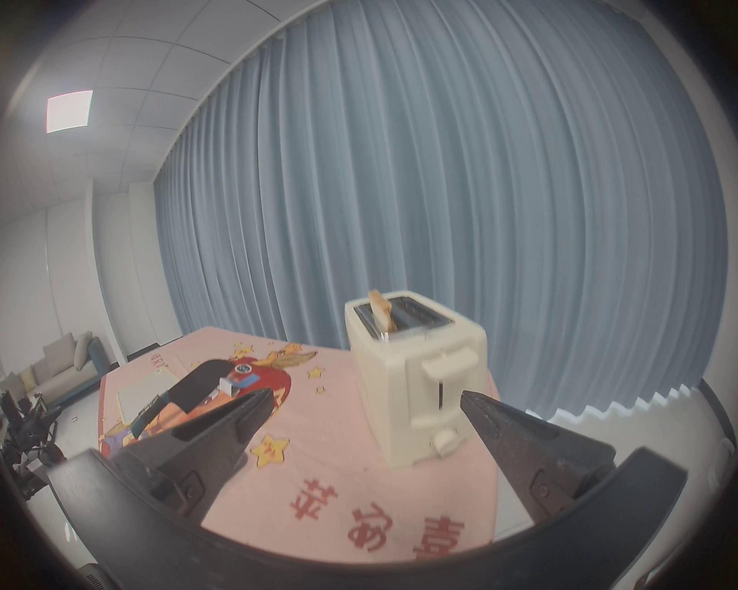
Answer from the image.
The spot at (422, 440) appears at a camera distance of 18 centimeters.
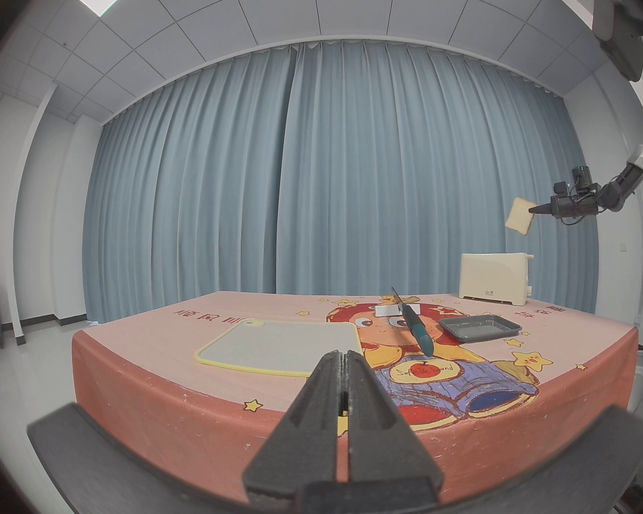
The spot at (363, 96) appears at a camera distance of 118 centimeters.
